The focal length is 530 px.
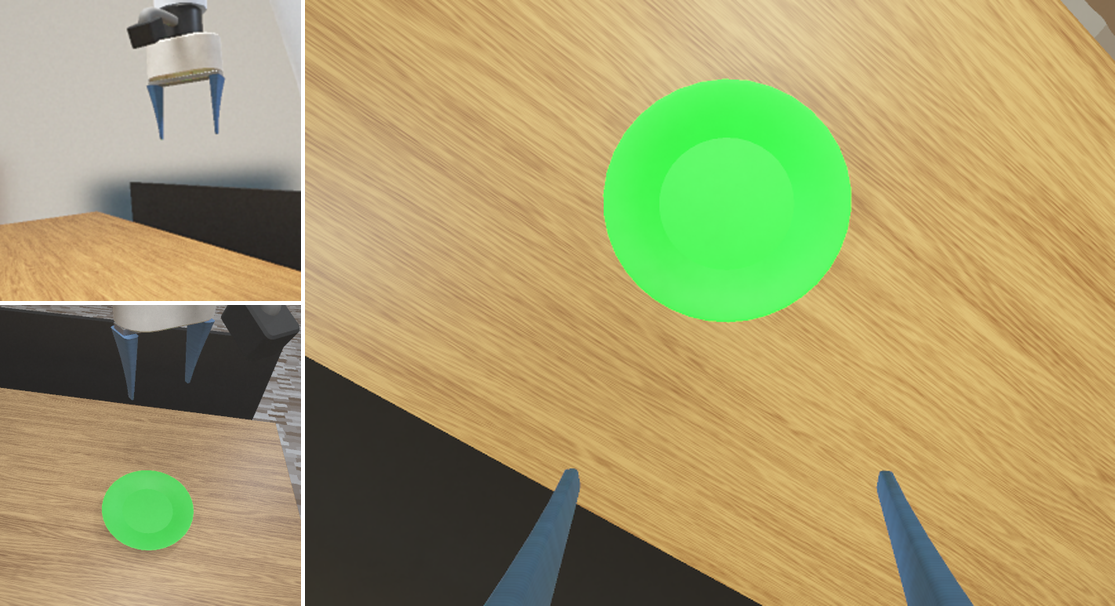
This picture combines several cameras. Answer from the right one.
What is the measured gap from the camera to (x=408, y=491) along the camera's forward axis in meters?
0.614

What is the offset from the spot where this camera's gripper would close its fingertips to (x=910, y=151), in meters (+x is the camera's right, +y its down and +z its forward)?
(0.132, -0.147, 0.228)

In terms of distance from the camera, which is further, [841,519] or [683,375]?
[841,519]

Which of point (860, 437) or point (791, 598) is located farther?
point (791, 598)

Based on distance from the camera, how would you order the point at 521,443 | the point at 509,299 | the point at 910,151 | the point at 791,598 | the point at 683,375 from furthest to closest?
the point at 791,598, the point at 521,443, the point at 683,375, the point at 509,299, the point at 910,151

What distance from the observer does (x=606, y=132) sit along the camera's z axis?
357 mm

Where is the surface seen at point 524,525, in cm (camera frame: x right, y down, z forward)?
(-23.8, 28.5, 67.8)

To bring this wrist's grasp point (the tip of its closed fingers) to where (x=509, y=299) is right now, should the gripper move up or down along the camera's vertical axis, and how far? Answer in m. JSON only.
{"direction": "up", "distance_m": 0.046}

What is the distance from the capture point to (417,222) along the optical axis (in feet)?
1.269

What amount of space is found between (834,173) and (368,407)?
0.636 meters

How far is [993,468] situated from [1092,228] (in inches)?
8.80

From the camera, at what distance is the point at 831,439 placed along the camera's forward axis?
1.521 feet

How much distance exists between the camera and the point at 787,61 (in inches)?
13.23

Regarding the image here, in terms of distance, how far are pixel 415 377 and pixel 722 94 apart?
34.1cm

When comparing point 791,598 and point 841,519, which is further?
point 791,598

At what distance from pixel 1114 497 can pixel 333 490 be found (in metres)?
0.778

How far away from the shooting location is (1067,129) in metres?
0.350

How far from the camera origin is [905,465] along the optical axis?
0.475 m

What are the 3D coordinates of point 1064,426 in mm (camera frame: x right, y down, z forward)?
(305, 107, 453)

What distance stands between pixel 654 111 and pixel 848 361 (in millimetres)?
244

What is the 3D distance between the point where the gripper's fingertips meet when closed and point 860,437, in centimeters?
36.4

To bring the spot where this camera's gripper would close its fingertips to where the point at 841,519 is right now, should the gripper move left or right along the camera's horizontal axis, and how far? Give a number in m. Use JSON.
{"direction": "right", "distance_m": 0.121}

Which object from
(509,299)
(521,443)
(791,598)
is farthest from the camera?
(791,598)

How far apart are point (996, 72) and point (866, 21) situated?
0.298 ft

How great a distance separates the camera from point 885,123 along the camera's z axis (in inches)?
13.82

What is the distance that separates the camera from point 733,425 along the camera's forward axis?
18.09 inches

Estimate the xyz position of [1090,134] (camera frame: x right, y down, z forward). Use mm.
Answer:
(253, -112, 351)
